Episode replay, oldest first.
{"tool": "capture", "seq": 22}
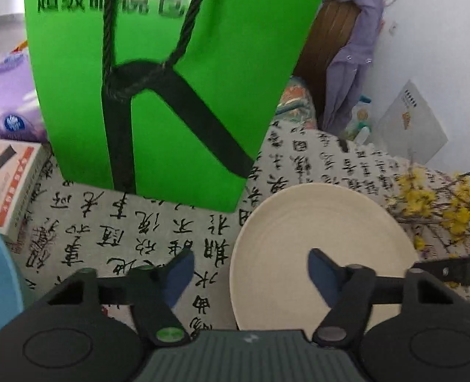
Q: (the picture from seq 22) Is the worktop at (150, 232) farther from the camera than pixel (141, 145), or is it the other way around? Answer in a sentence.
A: That would be the worktop at (150, 232).
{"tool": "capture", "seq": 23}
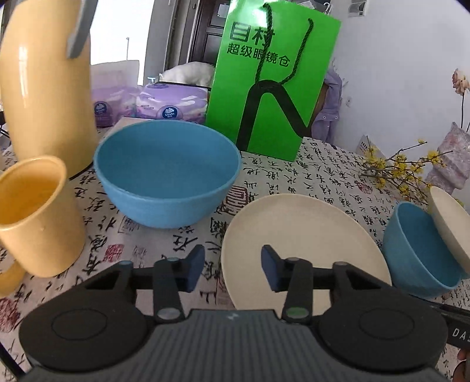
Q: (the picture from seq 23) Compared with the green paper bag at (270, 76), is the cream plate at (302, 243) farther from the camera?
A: no
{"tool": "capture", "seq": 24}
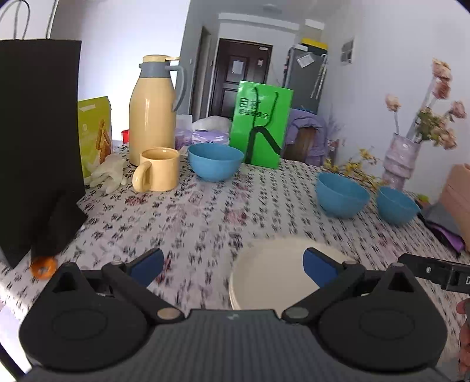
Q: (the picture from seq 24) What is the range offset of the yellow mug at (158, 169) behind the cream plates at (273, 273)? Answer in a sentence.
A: The yellow mug at (158, 169) is 5.7 inches farther back.
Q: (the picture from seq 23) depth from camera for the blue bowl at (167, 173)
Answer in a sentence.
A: I'd say 10.4 inches.
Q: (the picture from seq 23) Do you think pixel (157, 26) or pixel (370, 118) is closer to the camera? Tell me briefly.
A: Pixel (370, 118).
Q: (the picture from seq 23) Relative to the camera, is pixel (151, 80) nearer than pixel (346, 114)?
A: no
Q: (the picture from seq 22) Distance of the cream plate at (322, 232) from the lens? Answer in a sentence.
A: It's 10.1 inches away.
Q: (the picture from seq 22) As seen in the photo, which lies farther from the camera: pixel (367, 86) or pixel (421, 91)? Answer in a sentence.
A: I'd go with pixel (367, 86).
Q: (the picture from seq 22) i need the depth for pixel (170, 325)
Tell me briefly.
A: 2.5 inches.
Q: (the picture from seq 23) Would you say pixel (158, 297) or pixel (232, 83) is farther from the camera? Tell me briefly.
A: pixel (232, 83)
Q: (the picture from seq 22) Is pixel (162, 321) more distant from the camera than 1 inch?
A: yes
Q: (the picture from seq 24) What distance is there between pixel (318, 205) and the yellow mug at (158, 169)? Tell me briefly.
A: Straight line: 15.5 inches.
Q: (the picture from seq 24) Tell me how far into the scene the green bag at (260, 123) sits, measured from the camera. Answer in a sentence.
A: Its depth is about 26.3 inches.
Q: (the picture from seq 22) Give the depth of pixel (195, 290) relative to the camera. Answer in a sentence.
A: It's roughly 8.0 inches from the lens.
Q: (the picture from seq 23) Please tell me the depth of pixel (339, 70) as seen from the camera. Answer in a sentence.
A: I'd estimate 67.5 inches.
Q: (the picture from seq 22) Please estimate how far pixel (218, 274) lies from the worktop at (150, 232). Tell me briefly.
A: 2.6 inches
